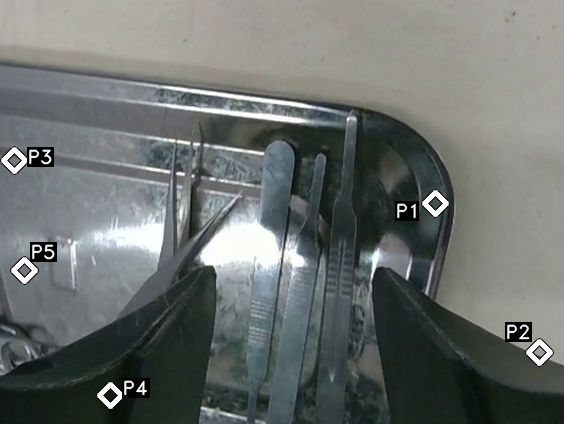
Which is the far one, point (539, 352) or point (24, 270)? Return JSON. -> {"value": "point (24, 270)"}
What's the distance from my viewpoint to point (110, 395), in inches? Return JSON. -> {"value_in": 2.6}
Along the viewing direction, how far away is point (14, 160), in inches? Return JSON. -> {"value_in": 8.0}
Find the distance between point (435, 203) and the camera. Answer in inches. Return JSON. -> {"value_in": 6.3}
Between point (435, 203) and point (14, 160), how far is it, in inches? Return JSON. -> {"value_in": 6.7}
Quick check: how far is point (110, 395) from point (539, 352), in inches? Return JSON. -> {"value_in": 6.2}
